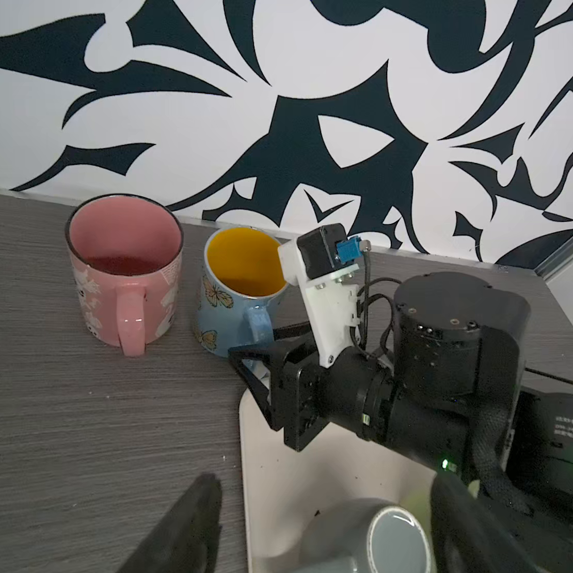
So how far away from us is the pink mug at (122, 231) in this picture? 12.7 in, roughly.
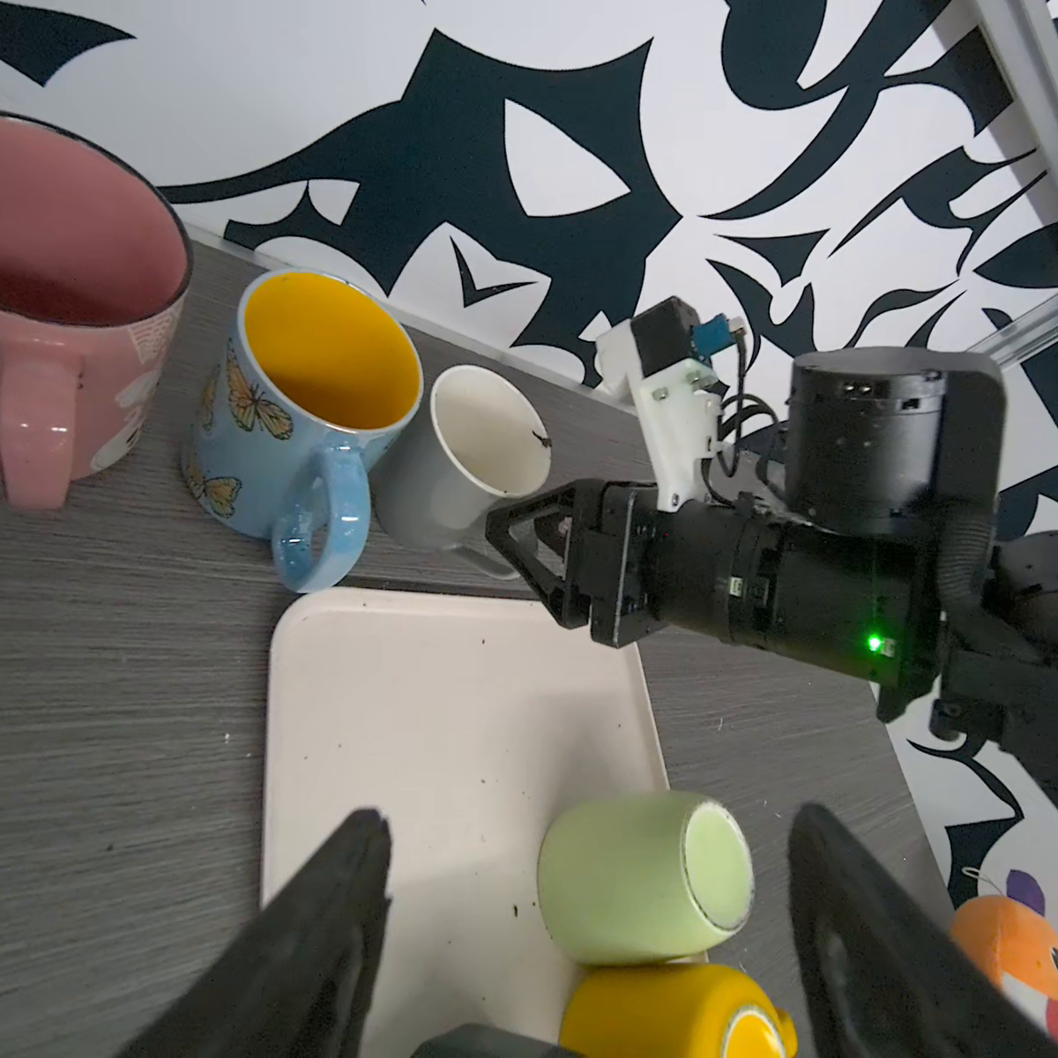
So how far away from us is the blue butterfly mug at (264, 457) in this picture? 10.4 in, roughly.
